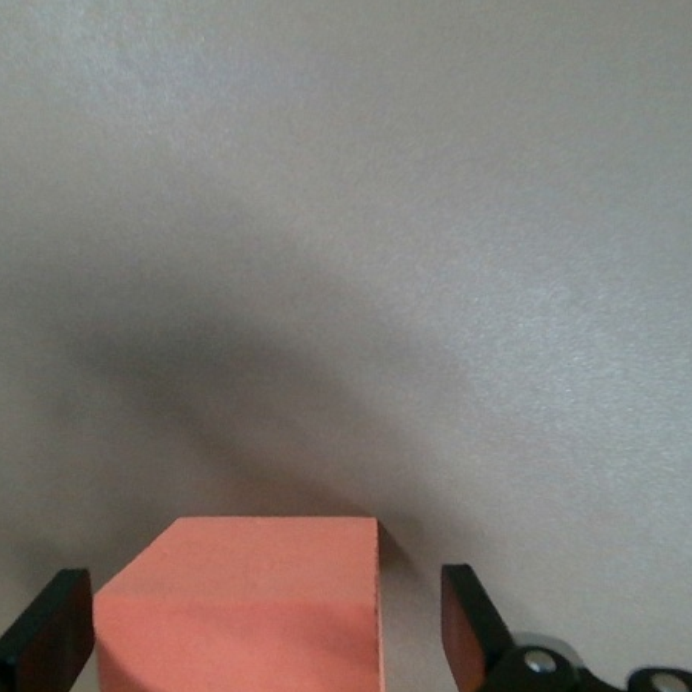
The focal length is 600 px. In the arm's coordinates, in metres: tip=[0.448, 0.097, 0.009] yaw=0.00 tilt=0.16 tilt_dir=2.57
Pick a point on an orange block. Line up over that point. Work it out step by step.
Orange block: at (240, 620)
Going straight down, the gripper lands at: (268, 574)
Offset right in the image ≈ 0.004 m
Offset up in the image ≈ 0.008 m (measured in the arm's xy plane; from this camera angle, the point appears below the landing spot)
Image right, in the arm's axes = (cos(yaw), sin(yaw)) = (cos(0.00), sin(0.00)) = (1.000, 0.000)
Image up, in the arm's axes = (-sin(yaw), cos(yaw)) = (0.000, 1.000)
Move = offset right · image right + offset up · image up = 0.004 · (1.000, 0.000) + 0.008 · (0.000, 1.000) = (0.004, 0.008) m
Goal = tip + move = (0.448, 0.097) + (0.004, 0.008) = (0.452, 0.105) m
Length of the move = √(0.004² + 0.008²) = 0.009 m
Lined up to begin with (within 0.02 m)? 0.009 < 0.02, so yes
